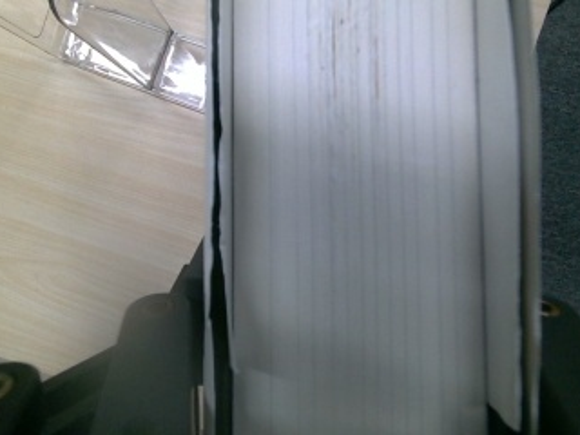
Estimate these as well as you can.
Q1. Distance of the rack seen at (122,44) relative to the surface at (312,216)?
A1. 284 millimetres

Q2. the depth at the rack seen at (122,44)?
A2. 287 millimetres

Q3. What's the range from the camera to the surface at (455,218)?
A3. 65 millimetres

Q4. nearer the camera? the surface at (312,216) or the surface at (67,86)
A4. The surface at (312,216)

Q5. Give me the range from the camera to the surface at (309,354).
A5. 67 millimetres

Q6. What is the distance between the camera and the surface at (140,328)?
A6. 67 millimetres

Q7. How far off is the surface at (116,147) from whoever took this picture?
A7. 291 millimetres

